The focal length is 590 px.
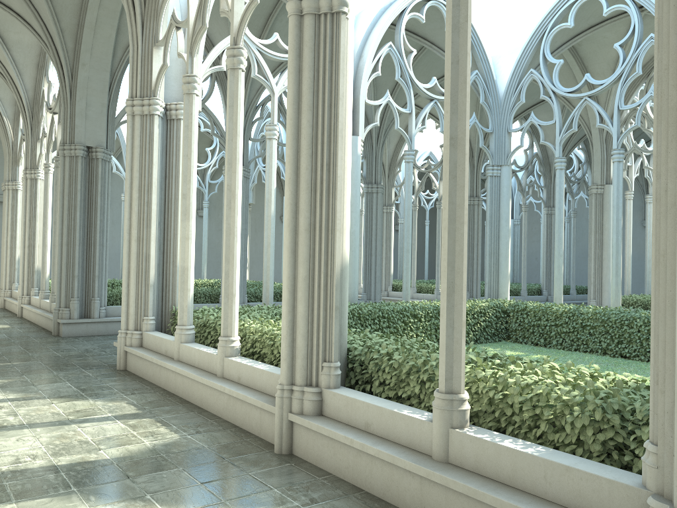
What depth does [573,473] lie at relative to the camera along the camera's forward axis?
3135 millimetres

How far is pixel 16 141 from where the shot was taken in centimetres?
1883

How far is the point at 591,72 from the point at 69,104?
13233 millimetres

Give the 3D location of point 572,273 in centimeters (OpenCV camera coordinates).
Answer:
(968, 81, 2422)

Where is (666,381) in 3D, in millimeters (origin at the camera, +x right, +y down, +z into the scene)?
(1535, 596, 2747)

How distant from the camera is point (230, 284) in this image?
21.5 ft

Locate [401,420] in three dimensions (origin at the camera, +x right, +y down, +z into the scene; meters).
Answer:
(0.45, 1.19, 4.21)

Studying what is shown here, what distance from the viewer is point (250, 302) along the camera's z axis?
15.7 metres

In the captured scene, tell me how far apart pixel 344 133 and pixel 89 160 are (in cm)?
941

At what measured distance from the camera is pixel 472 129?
1999 cm

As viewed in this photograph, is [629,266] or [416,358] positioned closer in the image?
[416,358]

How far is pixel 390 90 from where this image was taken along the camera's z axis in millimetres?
17085

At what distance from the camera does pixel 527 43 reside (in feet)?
43.6

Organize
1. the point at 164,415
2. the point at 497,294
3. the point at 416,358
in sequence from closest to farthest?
the point at 416,358, the point at 164,415, the point at 497,294

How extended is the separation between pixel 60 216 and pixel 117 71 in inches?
134

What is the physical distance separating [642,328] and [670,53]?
857cm

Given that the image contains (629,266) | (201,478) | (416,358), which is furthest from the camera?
(629,266)

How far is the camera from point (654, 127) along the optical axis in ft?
9.58

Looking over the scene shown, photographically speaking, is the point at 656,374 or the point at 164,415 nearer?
the point at 656,374

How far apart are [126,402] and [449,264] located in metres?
4.57

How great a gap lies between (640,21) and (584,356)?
258 inches

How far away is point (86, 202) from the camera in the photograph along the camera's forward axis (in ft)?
41.7

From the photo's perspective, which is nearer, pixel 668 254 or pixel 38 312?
pixel 668 254
